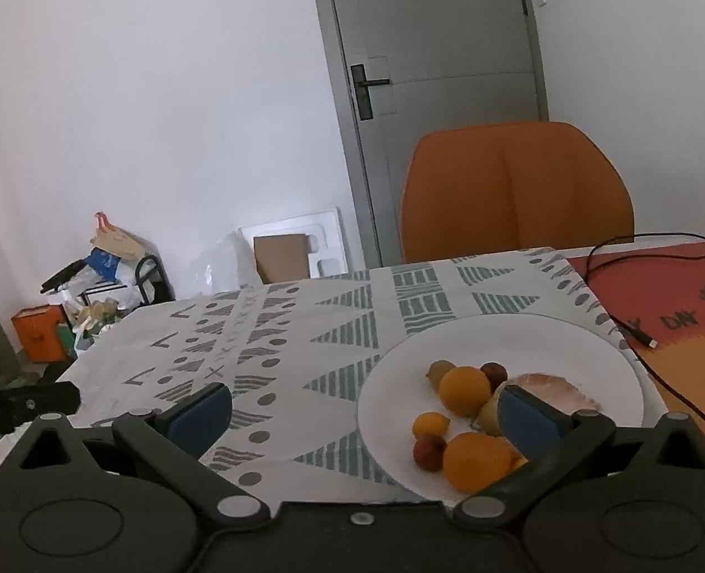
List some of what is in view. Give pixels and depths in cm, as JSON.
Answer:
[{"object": "small orange fruit", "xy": [430, 425], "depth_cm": 27.7}, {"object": "orange chair", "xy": [515, 192], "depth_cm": 78.5}, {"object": "dark plum", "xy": [493, 372], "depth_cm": 30.9}, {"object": "white plate", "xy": [590, 348], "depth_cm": 29.2}]

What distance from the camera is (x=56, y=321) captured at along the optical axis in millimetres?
1918

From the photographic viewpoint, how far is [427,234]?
74.5 cm

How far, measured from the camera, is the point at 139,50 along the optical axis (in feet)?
4.93

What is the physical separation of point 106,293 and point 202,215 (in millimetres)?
647

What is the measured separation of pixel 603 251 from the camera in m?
0.53

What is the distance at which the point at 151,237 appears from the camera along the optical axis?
188.0 cm

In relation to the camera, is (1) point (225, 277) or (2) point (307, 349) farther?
(1) point (225, 277)

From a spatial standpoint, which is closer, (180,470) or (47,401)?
(180,470)

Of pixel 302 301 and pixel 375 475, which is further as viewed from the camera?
pixel 302 301

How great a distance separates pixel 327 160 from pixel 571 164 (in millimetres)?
1137

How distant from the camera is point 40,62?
4.908 feet

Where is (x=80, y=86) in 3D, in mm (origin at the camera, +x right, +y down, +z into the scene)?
(-1360, -989, 1565)

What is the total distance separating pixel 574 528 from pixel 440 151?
0.80 m

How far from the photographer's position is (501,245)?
0.79 meters

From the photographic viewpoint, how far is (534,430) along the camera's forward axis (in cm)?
9.6

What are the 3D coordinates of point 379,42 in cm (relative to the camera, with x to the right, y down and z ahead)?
(10.3, -97.9, 146.9)

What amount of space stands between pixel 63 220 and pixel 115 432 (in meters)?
2.38
